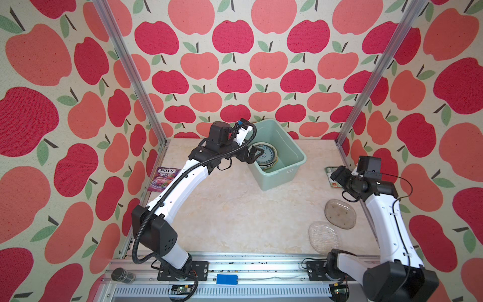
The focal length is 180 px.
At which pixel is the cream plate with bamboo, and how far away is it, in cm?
(273, 164), 107.3 cm
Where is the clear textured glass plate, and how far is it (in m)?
(315, 232), 0.854 m
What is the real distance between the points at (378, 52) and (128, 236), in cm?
147.5
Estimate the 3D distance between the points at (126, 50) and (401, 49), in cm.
121.4
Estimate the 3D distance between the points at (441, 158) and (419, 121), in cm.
16.1
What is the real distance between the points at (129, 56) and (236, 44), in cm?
50.2
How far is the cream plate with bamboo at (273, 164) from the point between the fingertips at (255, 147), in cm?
35.7
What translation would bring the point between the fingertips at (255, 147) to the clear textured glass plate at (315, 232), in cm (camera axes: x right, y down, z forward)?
28.4, 39.0, 10.3
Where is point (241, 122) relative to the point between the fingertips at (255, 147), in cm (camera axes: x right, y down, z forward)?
-5.6, -8.0, -10.8
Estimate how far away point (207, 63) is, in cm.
90.4
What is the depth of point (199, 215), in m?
0.914
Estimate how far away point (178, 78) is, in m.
0.956
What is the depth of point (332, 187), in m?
1.002
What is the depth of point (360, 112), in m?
1.060
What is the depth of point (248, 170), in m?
1.078
